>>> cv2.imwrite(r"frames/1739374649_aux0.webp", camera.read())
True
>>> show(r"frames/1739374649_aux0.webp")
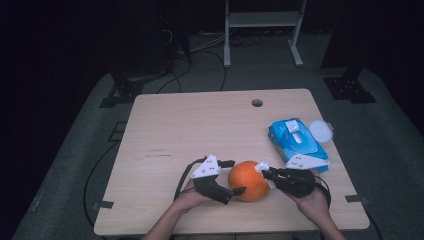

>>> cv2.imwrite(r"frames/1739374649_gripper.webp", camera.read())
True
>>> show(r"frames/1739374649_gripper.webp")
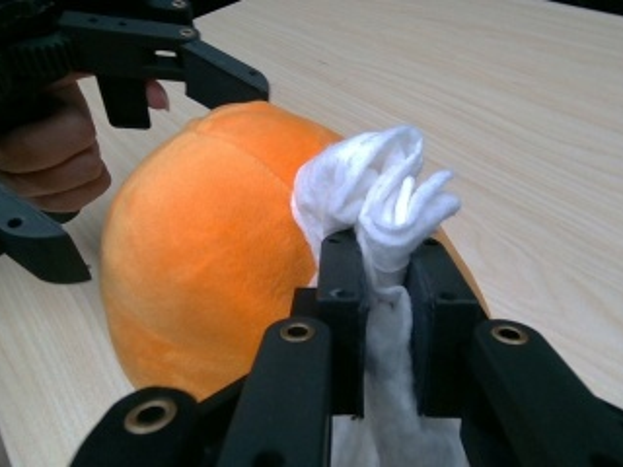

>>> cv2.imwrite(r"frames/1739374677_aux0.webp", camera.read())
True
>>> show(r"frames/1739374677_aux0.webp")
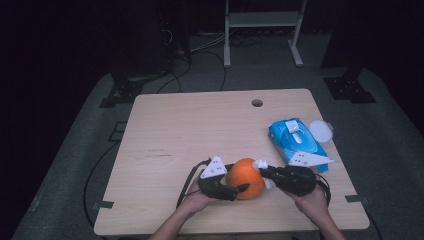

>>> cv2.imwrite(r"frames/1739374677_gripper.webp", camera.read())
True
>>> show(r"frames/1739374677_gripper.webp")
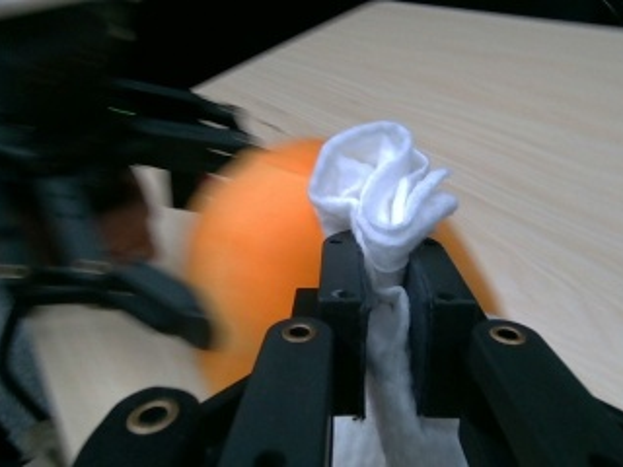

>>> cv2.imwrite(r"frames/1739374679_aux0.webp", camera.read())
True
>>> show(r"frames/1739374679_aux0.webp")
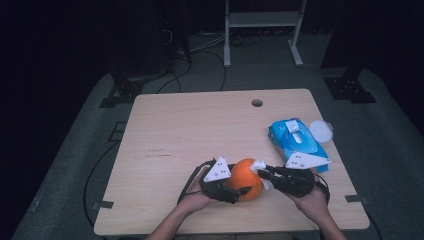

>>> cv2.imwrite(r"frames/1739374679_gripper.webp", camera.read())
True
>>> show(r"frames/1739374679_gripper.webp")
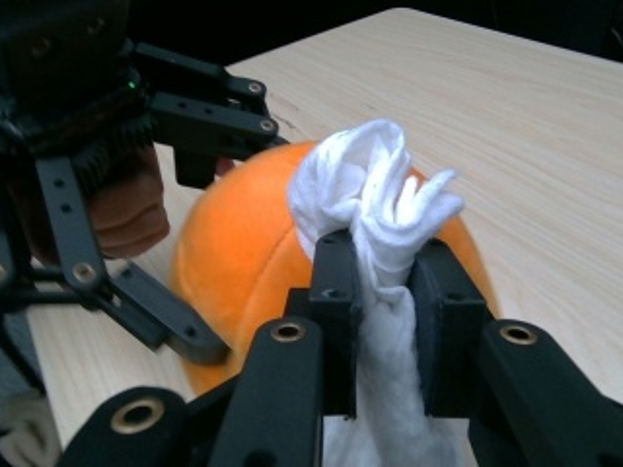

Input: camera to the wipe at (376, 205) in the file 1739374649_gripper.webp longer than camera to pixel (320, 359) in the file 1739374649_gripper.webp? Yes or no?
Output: Yes.
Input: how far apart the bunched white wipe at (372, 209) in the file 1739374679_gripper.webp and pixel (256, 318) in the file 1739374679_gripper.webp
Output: 0.041 metres.
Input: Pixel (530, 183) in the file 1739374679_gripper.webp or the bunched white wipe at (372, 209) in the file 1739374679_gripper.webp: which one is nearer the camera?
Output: The bunched white wipe at (372, 209) in the file 1739374679_gripper.webp.
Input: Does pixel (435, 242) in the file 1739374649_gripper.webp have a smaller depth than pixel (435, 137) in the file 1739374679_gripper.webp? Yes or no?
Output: Yes.
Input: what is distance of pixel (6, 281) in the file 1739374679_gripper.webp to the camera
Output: 0.127 metres.
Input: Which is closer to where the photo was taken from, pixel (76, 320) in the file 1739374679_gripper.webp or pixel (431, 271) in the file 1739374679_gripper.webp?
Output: Pixel (431, 271) in the file 1739374679_gripper.webp.
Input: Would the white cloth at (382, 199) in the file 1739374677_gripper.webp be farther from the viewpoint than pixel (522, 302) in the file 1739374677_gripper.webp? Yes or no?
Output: No.
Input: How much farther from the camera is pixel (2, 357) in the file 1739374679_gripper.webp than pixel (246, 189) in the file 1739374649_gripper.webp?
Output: 0.989 metres.
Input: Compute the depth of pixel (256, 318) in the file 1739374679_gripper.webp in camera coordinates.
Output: 0.108 metres.
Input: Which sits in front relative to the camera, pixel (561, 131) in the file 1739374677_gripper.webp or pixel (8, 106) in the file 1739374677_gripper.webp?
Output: Pixel (8, 106) in the file 1739374677_gripper.webp.
